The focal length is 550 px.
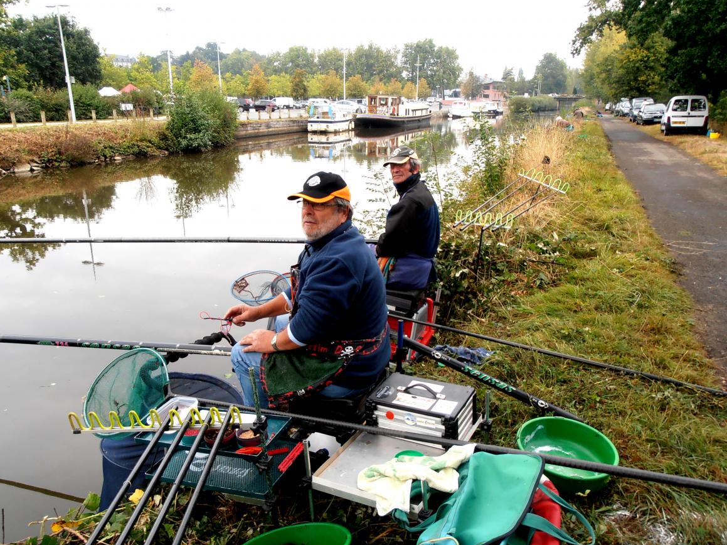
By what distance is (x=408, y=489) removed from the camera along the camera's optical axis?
2223 mm

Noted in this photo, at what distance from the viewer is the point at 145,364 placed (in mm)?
3127

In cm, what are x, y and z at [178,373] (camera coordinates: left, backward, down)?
(133, -396, 72)

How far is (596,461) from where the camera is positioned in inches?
124

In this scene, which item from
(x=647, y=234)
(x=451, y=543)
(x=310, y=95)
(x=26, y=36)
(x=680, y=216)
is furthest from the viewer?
(x=310, y=95)

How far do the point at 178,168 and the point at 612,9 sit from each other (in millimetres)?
19593

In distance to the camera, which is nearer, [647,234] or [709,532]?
[709,532]

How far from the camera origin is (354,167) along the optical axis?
20613 mm

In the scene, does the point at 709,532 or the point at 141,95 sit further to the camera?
the point at 141,95

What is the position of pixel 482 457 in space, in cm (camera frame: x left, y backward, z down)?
(-49, -223, 75)

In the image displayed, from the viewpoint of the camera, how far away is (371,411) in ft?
9.17

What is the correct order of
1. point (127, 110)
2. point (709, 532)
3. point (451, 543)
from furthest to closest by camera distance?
point (127, 110) → point (709, 532) → point (451, 543)

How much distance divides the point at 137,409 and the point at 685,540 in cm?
280

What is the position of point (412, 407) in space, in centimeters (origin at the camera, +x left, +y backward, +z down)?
(-24, -269, 66)

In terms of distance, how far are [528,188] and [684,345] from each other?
5233 mm

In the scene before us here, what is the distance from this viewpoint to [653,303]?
510 cm

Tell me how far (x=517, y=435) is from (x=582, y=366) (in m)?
1.16

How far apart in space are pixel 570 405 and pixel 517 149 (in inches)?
350

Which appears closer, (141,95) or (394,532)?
(394,532)

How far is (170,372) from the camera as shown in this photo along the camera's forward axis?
3.99m

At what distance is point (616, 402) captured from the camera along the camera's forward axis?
3.57 metres

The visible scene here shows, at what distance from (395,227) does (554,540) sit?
9.92 ft

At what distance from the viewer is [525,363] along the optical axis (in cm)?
418
